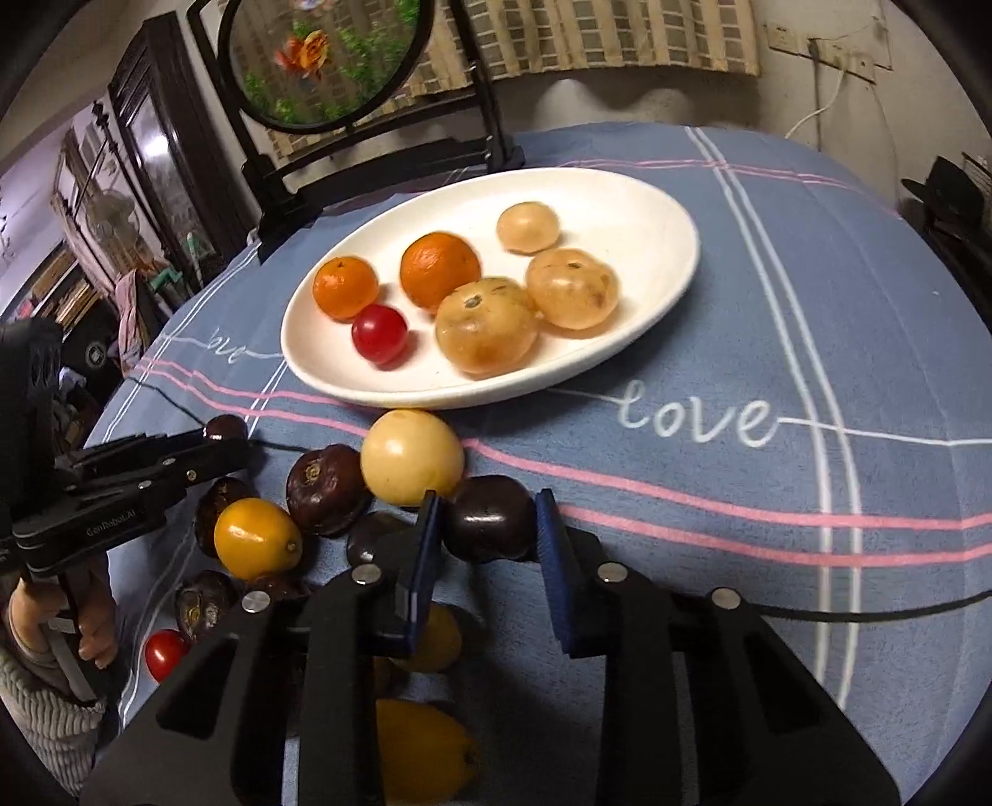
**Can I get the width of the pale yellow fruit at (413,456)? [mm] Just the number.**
40

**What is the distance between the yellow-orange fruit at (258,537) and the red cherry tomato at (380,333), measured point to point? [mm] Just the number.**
109

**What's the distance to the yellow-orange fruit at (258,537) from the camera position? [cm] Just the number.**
12

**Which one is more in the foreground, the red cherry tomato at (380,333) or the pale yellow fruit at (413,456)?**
pale yellow fruit

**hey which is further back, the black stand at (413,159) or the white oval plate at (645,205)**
black stand

